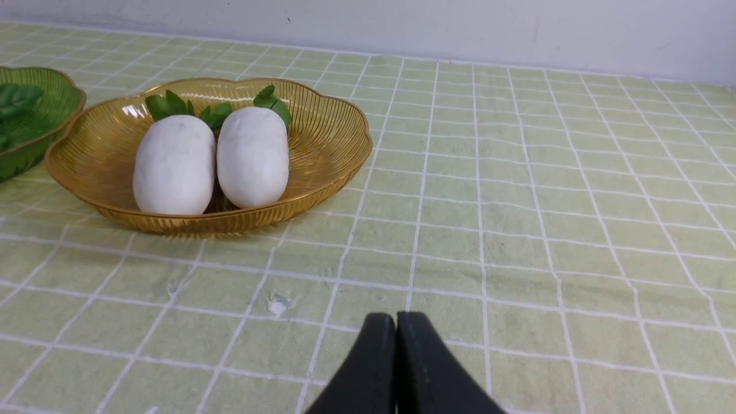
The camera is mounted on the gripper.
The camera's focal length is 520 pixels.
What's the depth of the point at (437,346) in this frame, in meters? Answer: The point at (437,346) lies at roughly 0.097 meters from the camera.
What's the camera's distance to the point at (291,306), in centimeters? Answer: The range from the camera to the point at (291,306) is 32.4 centimeters.
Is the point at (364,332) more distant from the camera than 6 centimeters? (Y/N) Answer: Y
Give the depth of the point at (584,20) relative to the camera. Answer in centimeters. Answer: The point at (584,20) has a depth from the camera of 69.7 centimeters.
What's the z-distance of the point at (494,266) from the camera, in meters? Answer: The range from the camera to the point at (494,266) is 0.364 meters.
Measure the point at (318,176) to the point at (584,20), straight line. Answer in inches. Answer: Straight-line distance, the point at (318,176) to the point at (584,20): 18.3 inches.
